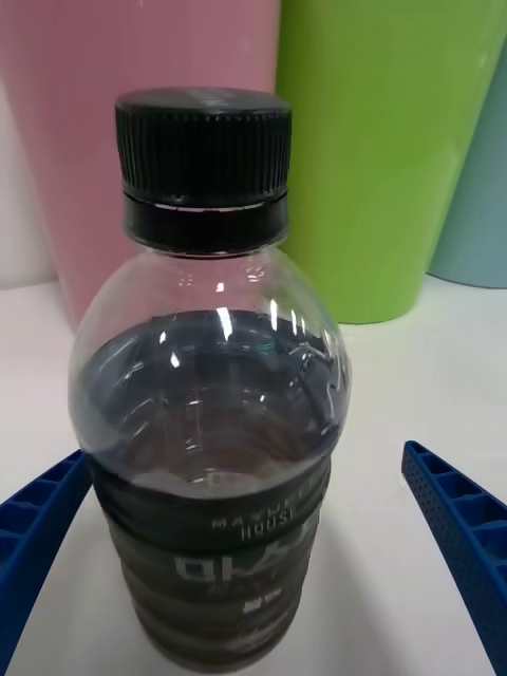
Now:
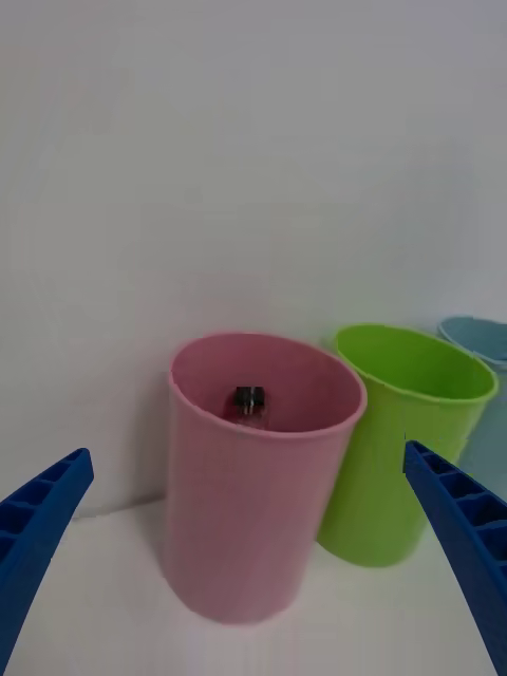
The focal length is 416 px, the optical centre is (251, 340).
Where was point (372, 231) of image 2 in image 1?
out of view
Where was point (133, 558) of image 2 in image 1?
[40, 320]
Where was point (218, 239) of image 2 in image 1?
out of view
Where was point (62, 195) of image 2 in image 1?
out of view
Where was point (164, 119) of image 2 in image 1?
out of view
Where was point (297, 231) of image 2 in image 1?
out of view
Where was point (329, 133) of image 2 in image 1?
out of view
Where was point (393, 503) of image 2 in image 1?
[367, 213]
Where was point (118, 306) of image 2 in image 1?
out of view
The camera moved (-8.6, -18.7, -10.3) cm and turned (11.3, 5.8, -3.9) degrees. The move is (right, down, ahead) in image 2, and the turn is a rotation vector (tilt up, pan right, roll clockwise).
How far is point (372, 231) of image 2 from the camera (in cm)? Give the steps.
Match in image 1: out of view, so can't triangulate
Depth by eye ≈ 45.7 cm
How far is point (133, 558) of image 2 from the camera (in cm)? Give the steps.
Match in image 1: (40, 320)
Lens distortion: small
Without the rotation = (40, 320) rotated by (-11.3, -5.8, 3.9) degrees = (-19, 387)
Disparity in y = 387 - 558 = -171 px
Pixels from centre = 387 - 340 = 47 px
Depth = (focal length × move down - pixels from centre × move ahead) / disparity = (416 × (-18.7) - 47 × (-10.3)) / (-171) = (-7779.2 - (-484.1)) / (-171) = -7295.1 / (-171) = 42.7 cm
